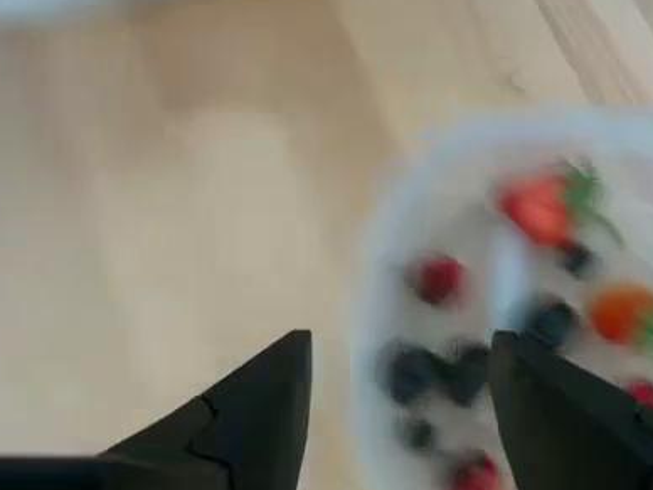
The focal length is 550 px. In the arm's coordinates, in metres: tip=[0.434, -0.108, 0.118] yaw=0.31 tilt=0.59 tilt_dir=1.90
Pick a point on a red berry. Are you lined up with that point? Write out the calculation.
Red berry: at (438, 271)
Where the gripper would land: (383, 374)
Error right in the picture ~ 0.023 m
Error up in the picture ~ 0.043 m
Picture right, in the arm's axes = (cos(yaw), sin(yaw)) = (cos(0.31), sin(0.31)) = (0.952, 0.305)
Picture up, in the arm's axes = (-sin(yaw), cos(yaw)) = (-0.305, 0.952)
Move = error right * picture right + error up * picture up = 0.023 * (0.952, 0.305) + 0.043 * (-0.305, 0.952) = (0.009, 0.048) m
Goal = tip + move = (0.434, -0.108) + (0.009, 0.048) = (0.443, -0.060) m
Distance to move = sqrt(0.009**2 + 0.048**2) = 0.049 m
Lined up (within 0.02 m)? 0.049 >= 0.02, so no
